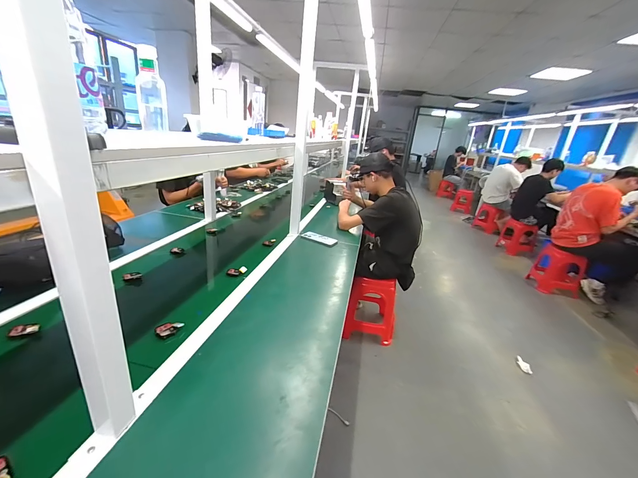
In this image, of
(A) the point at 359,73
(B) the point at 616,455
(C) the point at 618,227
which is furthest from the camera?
(A) the point at 359,73

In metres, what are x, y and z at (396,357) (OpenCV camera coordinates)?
(0.420, 0.639, 1.508)

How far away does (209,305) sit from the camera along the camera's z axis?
74.0cm

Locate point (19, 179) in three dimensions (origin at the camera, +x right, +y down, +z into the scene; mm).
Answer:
(-306, -61, 287)

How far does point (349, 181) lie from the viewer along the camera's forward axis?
1.66m

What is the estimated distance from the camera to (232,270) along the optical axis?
35.52 inches

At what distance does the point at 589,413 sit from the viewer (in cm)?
117.0

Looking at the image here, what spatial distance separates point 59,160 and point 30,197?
0.06 metres

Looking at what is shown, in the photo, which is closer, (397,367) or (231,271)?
(231,271)

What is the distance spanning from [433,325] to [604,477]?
3.412 ft

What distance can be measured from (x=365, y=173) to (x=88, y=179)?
4.313 ft

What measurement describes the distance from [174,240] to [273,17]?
215.0cm

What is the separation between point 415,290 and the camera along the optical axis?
7.080ft

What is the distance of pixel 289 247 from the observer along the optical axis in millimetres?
1222

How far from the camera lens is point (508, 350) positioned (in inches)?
63.53

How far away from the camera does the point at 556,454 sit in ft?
3.55

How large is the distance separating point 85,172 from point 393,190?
4.364 ft

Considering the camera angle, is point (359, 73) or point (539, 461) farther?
point (359, 73)

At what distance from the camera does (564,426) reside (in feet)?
3.71

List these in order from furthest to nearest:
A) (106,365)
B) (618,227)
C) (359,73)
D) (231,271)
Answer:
(359,73), (618,227), (231,271), (106,365)

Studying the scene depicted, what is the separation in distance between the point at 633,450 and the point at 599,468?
188 millimetres

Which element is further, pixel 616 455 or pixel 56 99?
pixel 616 455

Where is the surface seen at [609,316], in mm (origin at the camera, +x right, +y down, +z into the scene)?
(1892, 508, 1825)
